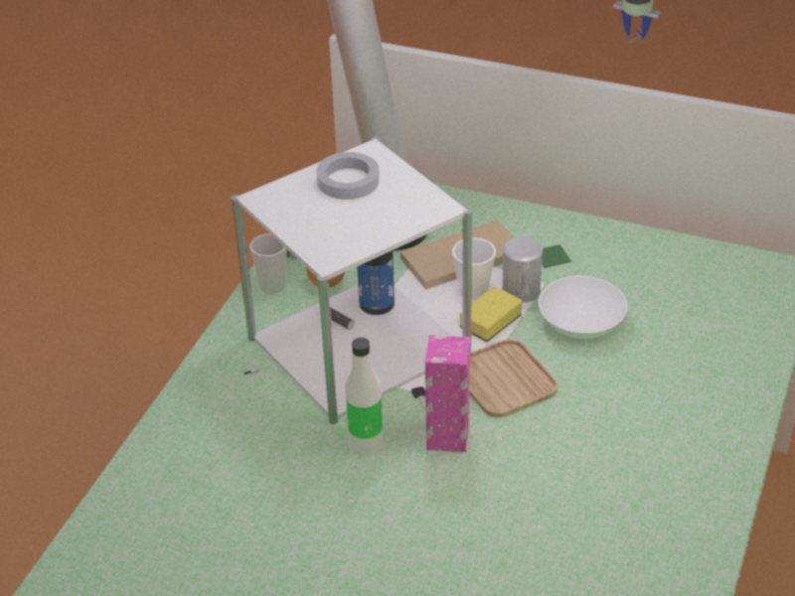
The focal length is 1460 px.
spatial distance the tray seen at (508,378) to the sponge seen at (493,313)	0.15 m.
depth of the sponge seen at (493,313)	2.72 m.
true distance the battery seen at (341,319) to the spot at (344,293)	0.10 m.
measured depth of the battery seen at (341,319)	2.73 m.
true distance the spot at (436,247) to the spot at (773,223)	0.68 m.
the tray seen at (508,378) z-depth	2.63 m.
